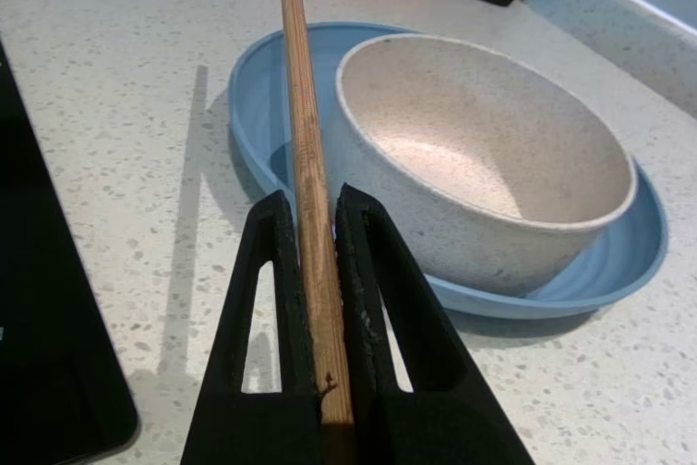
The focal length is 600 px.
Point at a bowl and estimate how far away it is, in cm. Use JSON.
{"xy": [494, 165], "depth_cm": 28.4}
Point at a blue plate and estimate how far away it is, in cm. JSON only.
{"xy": [608, 272], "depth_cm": 24.5}
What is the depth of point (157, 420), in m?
0.167
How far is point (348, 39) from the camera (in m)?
0.334
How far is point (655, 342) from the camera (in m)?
0.240
